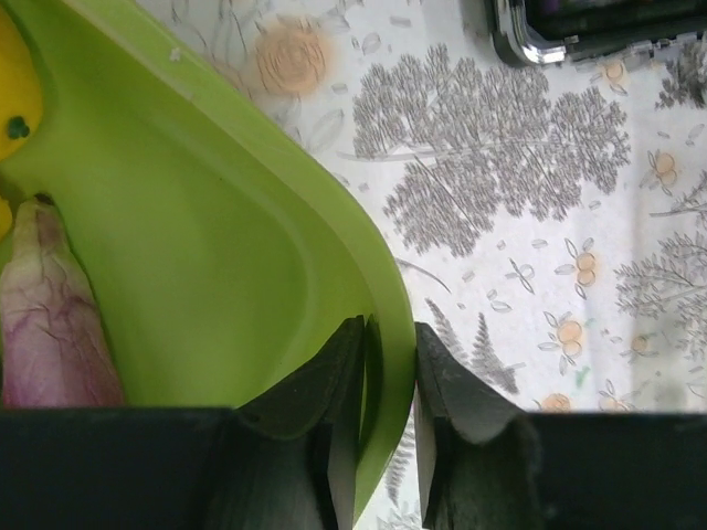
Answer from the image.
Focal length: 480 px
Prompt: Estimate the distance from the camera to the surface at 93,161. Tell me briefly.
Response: It's about 17.1 cm away.

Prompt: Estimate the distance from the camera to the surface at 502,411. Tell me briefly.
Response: It's about 7.6 cm away.

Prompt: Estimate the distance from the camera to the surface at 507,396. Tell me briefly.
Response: It's about 23.7 cm away.

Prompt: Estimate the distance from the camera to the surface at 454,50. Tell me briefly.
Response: It's about 19.8 cm away.

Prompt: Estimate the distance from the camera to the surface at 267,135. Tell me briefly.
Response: It's about 10.5 cm away.

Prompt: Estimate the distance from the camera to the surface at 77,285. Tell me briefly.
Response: It's about 16.6 cm away.

